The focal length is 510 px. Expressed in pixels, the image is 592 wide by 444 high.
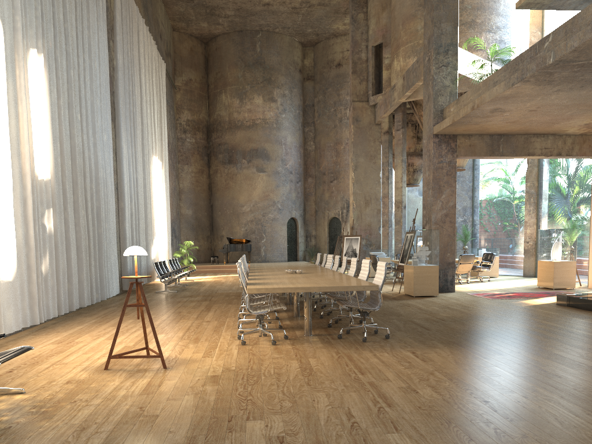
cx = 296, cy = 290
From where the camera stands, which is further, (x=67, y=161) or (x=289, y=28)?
(x=289, y=28)

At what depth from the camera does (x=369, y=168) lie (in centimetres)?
1917

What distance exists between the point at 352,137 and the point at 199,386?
16165 millimetres

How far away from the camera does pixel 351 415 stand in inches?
149

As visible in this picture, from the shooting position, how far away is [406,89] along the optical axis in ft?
49.6

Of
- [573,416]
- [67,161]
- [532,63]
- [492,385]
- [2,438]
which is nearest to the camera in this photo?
[2,438]

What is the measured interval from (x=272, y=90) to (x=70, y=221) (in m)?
18.0

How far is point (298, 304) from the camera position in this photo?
8879mm

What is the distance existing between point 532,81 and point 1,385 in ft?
28.3

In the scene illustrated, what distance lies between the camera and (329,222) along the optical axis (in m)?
26.8

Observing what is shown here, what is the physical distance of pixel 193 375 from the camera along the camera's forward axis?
5022mm

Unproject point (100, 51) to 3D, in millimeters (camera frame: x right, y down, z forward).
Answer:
(-4526, -5544, 11786)

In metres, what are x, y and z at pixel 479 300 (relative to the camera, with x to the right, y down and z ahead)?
(3.95, 0.21, 10.92)

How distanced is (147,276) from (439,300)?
23.8ft

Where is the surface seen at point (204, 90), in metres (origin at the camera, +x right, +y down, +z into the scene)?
(-4.68, -10.29, 26.11)

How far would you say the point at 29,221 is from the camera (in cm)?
778

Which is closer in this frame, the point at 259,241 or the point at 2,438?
the point at 2,438

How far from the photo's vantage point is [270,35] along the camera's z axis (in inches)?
974

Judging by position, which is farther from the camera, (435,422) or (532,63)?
(532,63)

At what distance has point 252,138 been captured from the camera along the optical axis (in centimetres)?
2500

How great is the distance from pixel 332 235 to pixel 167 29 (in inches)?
486

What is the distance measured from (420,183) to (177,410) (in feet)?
85.5

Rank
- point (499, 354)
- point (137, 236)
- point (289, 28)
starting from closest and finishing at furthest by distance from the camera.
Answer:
1. point (499, 354)
2. point (137, 236)
3. point (289, 28)
